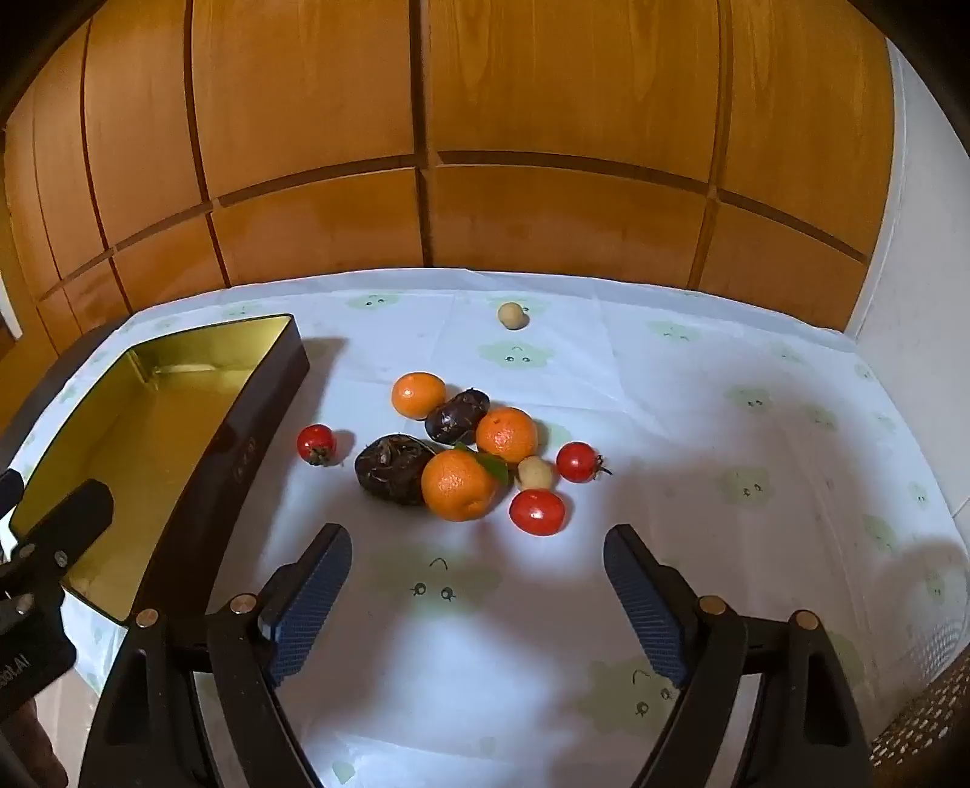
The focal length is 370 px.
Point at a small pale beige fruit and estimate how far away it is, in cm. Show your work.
Location: (533, 474)
Opposite edges: (516, 472), (554, 472)
Apparent span = 554 - 516 = 38 px
Physical span ≈ 2.3 cm
Depth = focal length × physical span / apparent span = 370 × 2.3 / 38 = 22.4 cm
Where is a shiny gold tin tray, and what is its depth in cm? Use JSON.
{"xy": [176, 425], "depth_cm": 27.0}
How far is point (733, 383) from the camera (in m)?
0.314
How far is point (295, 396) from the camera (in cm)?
29.3
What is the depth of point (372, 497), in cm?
22.6
